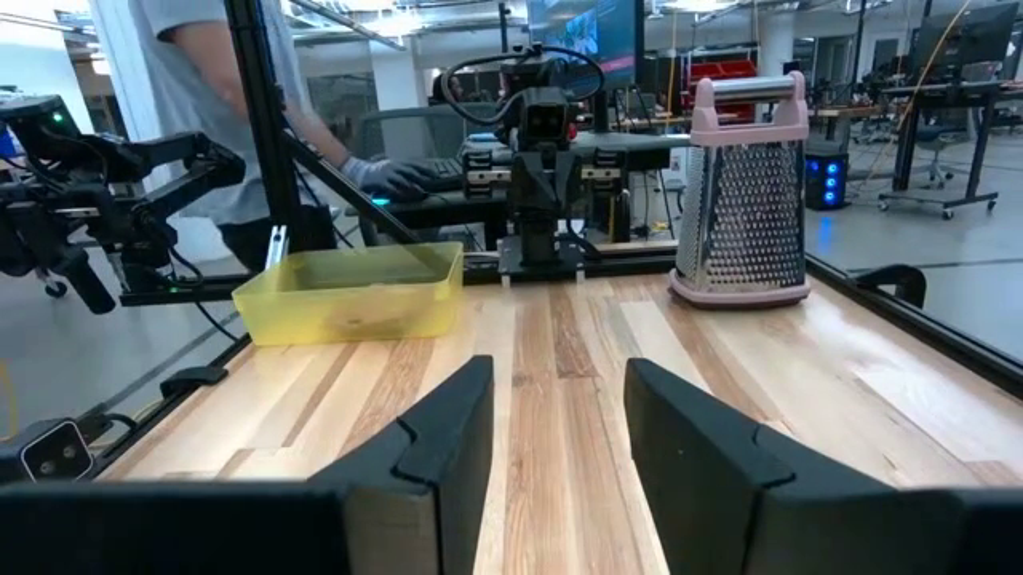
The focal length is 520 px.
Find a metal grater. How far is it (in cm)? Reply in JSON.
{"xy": [739, 200], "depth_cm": 57.9}
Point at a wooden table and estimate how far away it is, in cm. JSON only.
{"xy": [903, 408], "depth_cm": 40.8}
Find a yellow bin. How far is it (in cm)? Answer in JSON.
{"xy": [349, 296], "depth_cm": 58.6}
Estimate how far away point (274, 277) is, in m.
0.69
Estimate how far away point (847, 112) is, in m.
4.20
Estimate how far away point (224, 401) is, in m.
0.49
